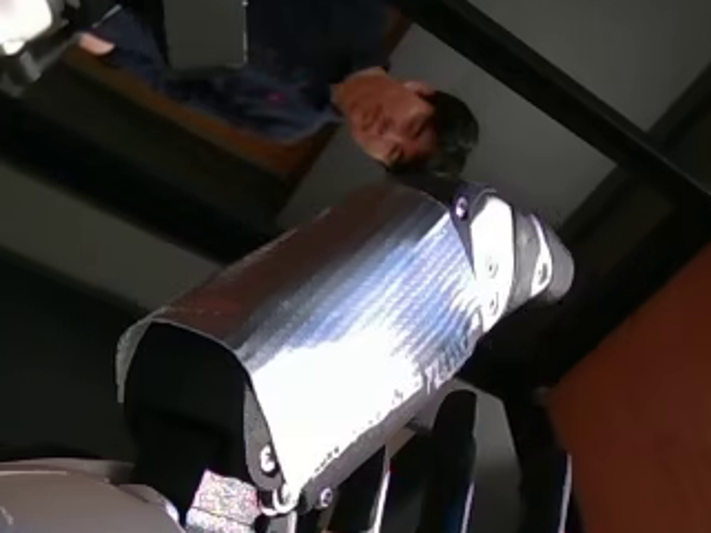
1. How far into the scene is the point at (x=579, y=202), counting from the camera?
Roughly 252.1 cm.
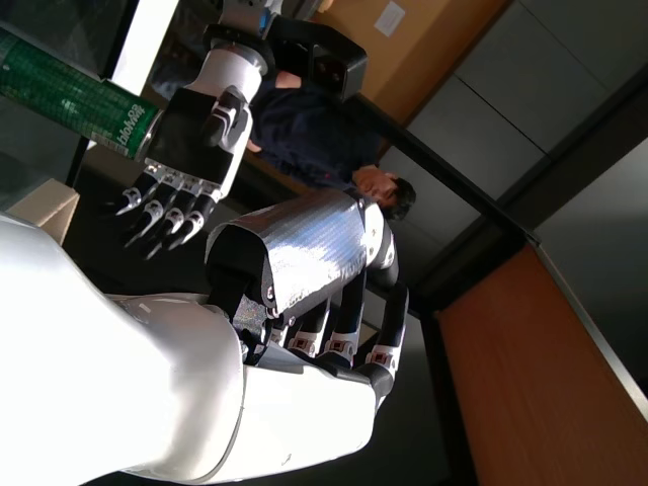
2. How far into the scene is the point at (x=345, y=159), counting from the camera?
Roughly 171.2 cm.
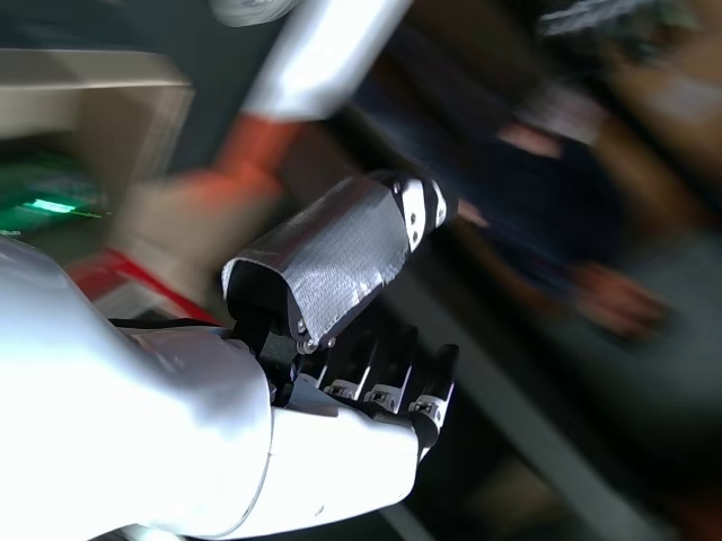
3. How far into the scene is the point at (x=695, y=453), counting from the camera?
Roughly 198.0 cm.
